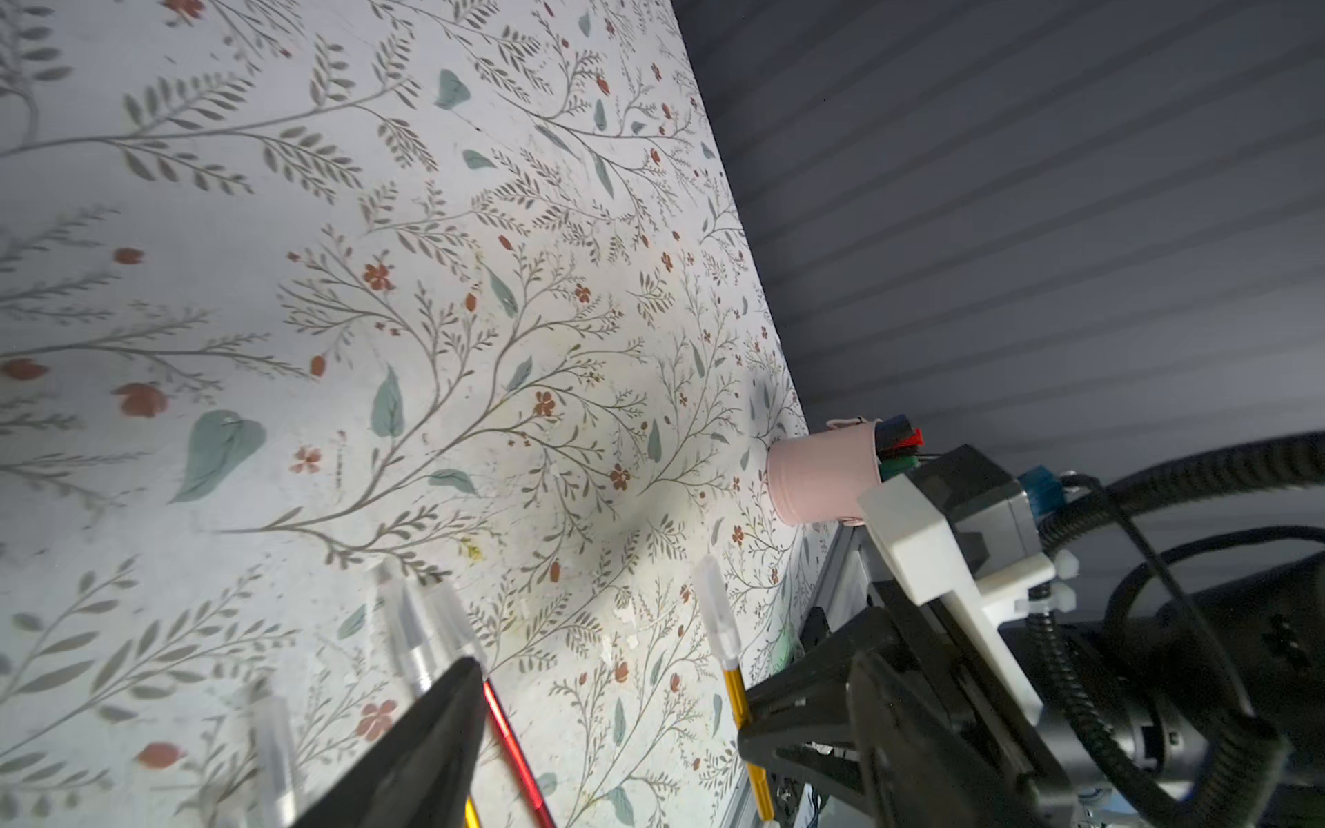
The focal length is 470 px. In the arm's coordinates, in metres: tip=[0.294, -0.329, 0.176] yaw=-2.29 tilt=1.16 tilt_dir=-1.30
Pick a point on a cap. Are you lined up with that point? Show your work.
Cap: at (715, 616)
Going straight down, the gripper lands at: (354, 653)
Gap right in the picture: about 0.079 m
Gap up in the picture: about 0.012 m
Picture right, in the arm's axes = (cos(yaw), sin(yaw)) = (cos(-2.29), sin(-2.29)) = (-0.659, -0.752)
Picture up, in the arm's axes = (-sin(yaw), cos(yaw)) = (0.752, -0.659)
Move = gap right * picture right + gap up * picture up = 0.079 * (-0.659, -0.752) + 0.012 * (0.752, -0.659) = (-0.043, -0.067) m
Target = tip + move = (0.294, -0.329) + (-0.043, -0.067) = (0.251, -0.396) m
Distance to move = sqrt((-0.043)^2 + (-0.067)^2) = 0.080 m
Lined up (within 0.02 m)? 0.080 >= 0.02, so no
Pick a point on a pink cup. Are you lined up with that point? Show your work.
Pink cup: at (821, 467)
Going straight down, the gripper lands at: (354, 653)
Gap right in the picture: about 0.375 m
Gap up in the picture: about 0.147 m
Picture right, in the arm's axes = (cos(yaw), sin(yaw)) = (cos(-2.29), sin(-2.29)) = (-0.659, -0.752)
Picture up, in the arm's axes = (-sin(yaw), cos(yaw)) = (0.752, -0.659)
Move = gap right * picture right + gap up * picture up = 0.375 * (-0.659, -0.752) + 0.147 * (0.752, -0.659) = (-0.137, -0.379) m
Target = tip + move = (0.294, -0.329) + (-0.137, -0.379) = (0.157, -0.708) m
Distance to move = sqrt((-0.137)^2 + (-0.379)^2) = 0.403 m
Lined up (within 0.02 m)? 0.403 >= 0.02, so no
